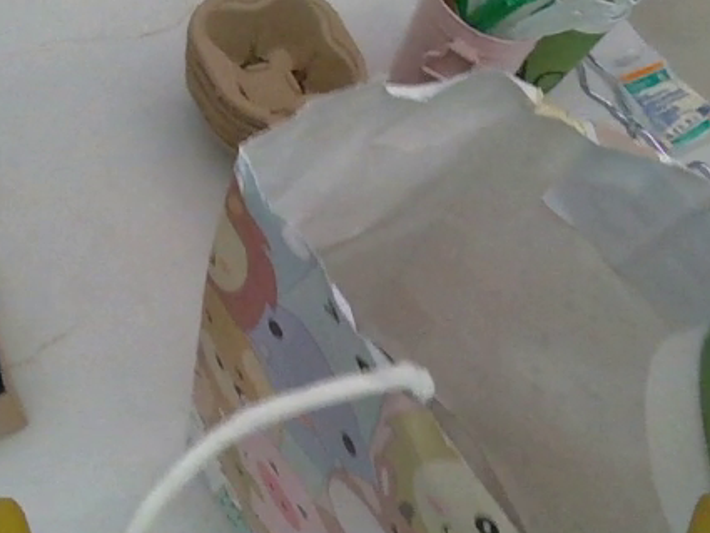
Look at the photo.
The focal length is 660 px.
What depth does the camera see point (313, 483) at (inches)?
Answer: 7.6 in
distance from camera to point (677, 50) (inches)?
Answer: 29.7 in
Work out how far point (451, 102) is from point (677, 50). [inches]
Answer: 26.6 in
Depth of point (612, 281) minus depth of point (453, 97) (inches)?
Answer: 1.6 in
I want to know how far point (612, 281) is from point (453, 97). [inches]
Answer: 3.7 in
What's the as-the-crow-flies distance from point (313, 483) to point (127, 316) (inches)?
Answer: 9.7 in
Find the depth of point (127, 316). [inches]
Answer: 15.8 in
